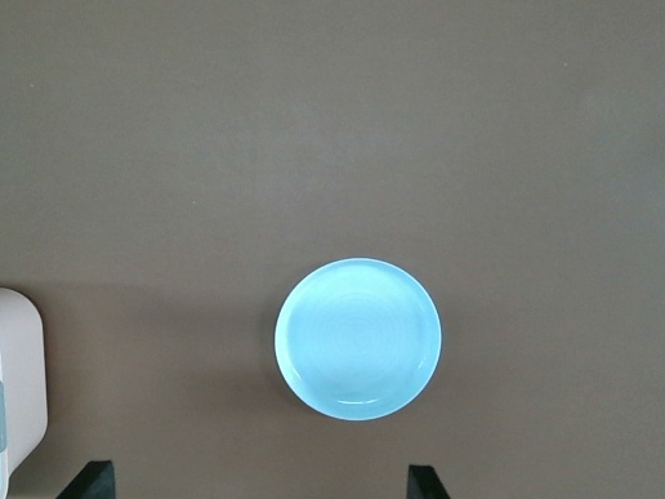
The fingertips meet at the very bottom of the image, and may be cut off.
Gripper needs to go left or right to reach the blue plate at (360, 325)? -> Right, I think.
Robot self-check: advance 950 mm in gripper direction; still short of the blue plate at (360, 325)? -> No
